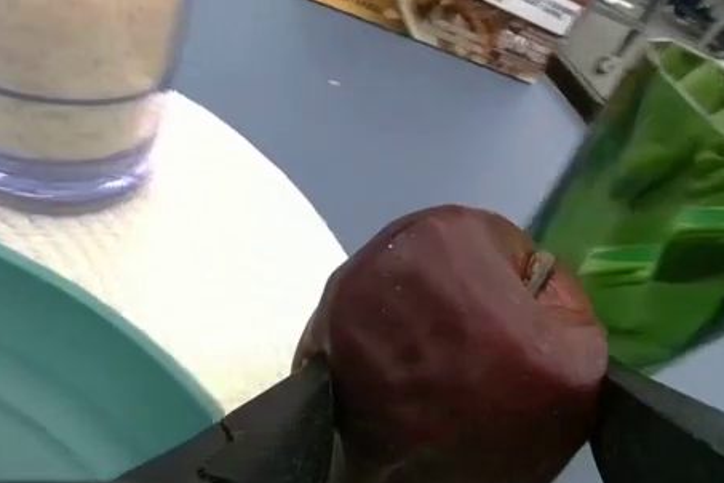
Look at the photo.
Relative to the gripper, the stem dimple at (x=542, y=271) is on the right.
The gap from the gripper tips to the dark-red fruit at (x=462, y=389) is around 0.7 in.
